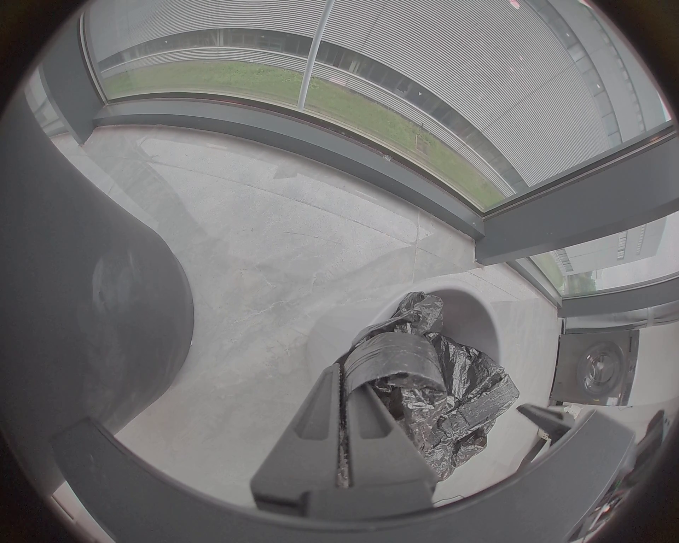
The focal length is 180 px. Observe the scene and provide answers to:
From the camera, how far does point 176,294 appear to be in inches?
8.81

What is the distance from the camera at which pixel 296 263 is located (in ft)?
1.12

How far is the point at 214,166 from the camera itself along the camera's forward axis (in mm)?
313

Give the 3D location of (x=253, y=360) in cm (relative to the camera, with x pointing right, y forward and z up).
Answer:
(-15.4, 28.9, -15.5)

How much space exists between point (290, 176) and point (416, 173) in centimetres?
32.5

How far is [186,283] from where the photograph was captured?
259 mm

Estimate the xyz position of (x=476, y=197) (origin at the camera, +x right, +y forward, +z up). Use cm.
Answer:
(42.9, 46.8, 23.9)

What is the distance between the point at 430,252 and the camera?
45.9 centimetres

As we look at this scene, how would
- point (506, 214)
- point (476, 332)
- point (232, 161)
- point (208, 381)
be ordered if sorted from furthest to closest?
point (506, 214)
point (232, 161)
point (208, 381)
point (476, 332)

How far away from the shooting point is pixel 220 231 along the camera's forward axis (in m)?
0.30

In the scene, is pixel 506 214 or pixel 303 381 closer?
pixel 303 381

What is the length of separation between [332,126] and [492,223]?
55.7 centimetres

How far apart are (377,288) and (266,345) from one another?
0.25 m

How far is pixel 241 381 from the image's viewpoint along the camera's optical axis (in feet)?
0.90

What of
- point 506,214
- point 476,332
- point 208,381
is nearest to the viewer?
point 476,332

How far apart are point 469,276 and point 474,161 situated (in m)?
0.34

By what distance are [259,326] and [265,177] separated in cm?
30.1

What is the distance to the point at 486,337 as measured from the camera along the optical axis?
0.17 m

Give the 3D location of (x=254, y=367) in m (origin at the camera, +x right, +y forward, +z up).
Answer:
(-0.152, 0.287, -0.168)

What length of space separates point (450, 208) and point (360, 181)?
26.5 centimetres

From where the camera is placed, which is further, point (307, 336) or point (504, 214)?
point (504, 214)

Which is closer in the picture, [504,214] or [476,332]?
[476,332]

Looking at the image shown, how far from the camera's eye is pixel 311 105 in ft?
1.06
